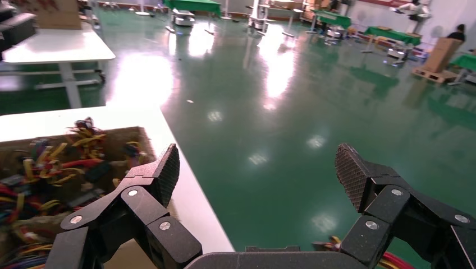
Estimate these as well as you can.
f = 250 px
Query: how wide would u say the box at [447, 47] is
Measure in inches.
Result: about 13.6 in
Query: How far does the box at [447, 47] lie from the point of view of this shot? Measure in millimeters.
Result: about 4351 mm
